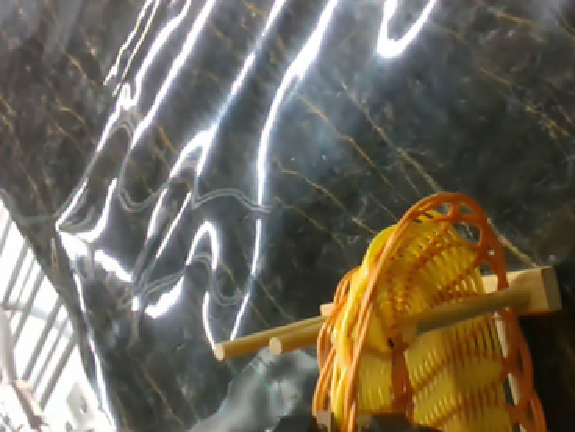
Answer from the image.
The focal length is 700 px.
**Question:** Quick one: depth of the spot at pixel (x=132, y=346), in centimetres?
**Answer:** 66.0 centimetres

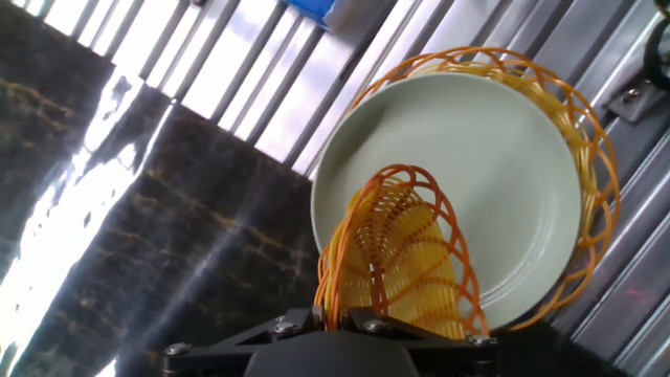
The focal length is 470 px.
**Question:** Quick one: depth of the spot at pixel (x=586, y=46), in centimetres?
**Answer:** 37.4 centimetres

